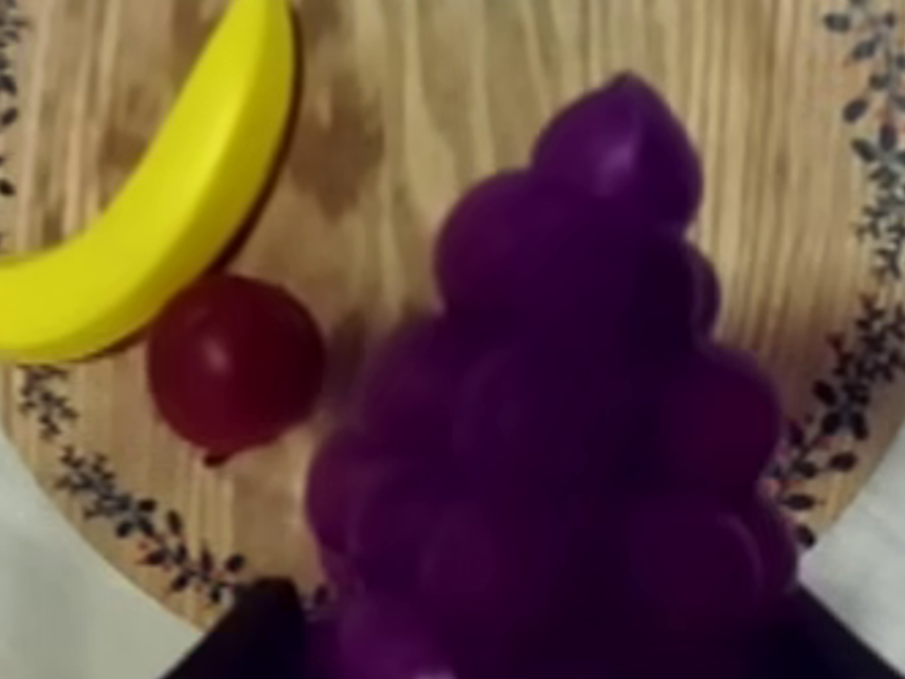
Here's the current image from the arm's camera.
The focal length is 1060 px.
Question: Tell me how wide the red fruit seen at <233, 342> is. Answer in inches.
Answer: 2.0 inches

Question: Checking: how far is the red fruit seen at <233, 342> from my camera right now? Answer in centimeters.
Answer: 28.1 centimeters

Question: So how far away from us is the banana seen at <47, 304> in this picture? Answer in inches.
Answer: 11.8 inches

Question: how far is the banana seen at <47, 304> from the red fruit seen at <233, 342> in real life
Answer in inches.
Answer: 2.7 inches

